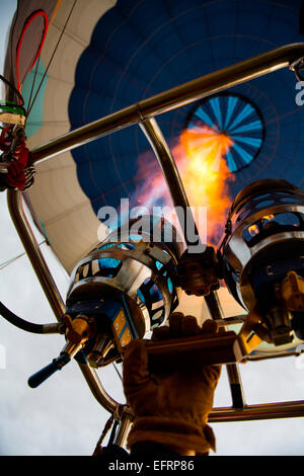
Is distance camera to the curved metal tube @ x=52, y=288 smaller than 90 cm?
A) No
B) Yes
A) No
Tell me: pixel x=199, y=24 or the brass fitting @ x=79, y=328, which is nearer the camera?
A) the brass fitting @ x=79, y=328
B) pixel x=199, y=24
A) the brass fitting @ x=79, y=328
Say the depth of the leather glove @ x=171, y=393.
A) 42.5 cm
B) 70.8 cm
B) 70.8 cm
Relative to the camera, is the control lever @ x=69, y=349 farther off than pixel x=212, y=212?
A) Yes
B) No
B) No
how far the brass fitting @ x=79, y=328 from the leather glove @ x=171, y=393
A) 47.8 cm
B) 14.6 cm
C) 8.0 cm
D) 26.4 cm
D) 26.4 cm
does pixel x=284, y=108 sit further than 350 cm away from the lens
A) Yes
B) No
B) No
